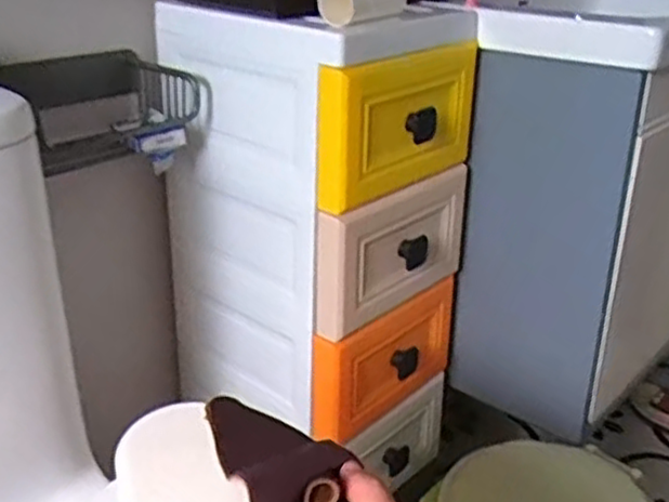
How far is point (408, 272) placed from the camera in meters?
0.87

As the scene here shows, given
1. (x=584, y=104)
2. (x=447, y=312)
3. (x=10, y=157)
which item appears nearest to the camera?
(x=10, y=157)

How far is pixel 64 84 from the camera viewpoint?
2.807 ft

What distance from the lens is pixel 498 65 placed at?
33.62 inches

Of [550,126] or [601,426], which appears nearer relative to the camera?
[550,126]

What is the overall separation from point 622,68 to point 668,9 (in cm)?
74.1

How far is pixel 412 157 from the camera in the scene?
81.3cm

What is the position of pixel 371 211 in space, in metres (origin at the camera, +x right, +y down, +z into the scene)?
(0.039, -0.041, 0.790)

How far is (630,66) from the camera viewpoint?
76.0 cm

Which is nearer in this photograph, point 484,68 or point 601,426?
point 484,68

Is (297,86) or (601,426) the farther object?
(601,426)

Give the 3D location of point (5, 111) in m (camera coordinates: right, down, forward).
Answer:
(-0.262, -0.111, 0.608)

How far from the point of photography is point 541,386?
99.7cm

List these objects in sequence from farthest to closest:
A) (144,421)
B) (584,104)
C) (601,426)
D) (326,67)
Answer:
(601,426)
(584,104)
(326,67)
(144,421)

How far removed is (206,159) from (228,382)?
29.5 cm

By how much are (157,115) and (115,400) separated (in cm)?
38.8

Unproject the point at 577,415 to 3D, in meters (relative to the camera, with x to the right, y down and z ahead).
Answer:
(0.312, 0.212, 0.986)

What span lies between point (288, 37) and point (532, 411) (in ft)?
1.95

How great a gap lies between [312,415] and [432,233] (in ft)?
0.83

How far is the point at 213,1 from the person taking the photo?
819mm

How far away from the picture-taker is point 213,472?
48.7cm

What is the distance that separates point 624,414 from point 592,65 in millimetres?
839

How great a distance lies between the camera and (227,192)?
870 mm
